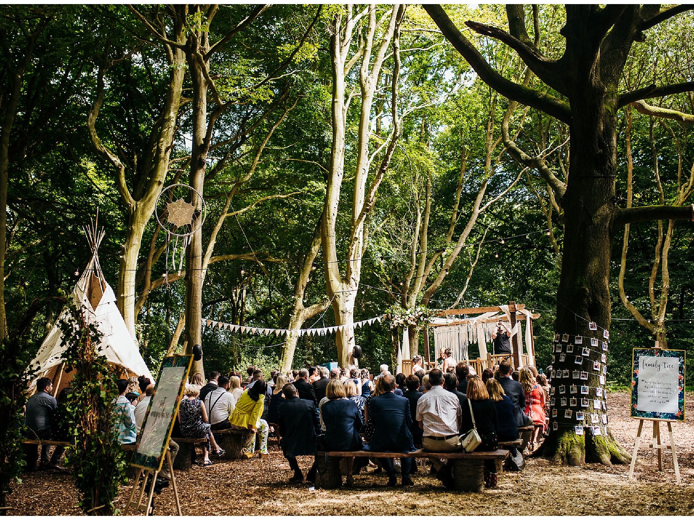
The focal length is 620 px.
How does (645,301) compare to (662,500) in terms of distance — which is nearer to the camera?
(662,500)

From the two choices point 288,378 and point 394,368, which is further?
point 394,368

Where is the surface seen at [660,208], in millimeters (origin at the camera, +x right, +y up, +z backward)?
(4067, 671, -8202)

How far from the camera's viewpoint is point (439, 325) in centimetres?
1615

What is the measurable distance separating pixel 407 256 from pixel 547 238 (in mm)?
6374

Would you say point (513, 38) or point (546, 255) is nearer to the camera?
point (513, 38)

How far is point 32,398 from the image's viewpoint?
853 centimetres

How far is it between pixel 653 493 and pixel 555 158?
17111 mm

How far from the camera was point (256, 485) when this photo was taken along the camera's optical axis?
733 centimetres

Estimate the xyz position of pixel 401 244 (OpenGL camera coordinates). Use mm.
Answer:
(2100, 615, -24287)

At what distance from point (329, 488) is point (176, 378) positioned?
99.2 inches

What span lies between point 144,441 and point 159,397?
1.31 ft

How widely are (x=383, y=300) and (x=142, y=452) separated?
72.9 feet

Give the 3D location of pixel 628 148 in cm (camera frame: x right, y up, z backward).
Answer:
(741, 294, -1661)

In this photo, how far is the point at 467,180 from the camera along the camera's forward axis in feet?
84.9

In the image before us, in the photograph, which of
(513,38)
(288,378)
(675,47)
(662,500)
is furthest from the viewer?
(675,47)

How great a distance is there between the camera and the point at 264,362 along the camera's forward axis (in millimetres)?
32131

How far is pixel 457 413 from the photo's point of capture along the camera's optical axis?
6.88 m

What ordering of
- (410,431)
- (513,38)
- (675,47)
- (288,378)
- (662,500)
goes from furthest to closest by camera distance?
(675,47) > (288,378) > (513,38) > (410,431) > (662,500)

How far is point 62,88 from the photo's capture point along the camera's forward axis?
16.9m

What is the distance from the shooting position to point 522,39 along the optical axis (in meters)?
9.27

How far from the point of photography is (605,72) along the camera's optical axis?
8541 millimetres

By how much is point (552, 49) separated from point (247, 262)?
1439cm
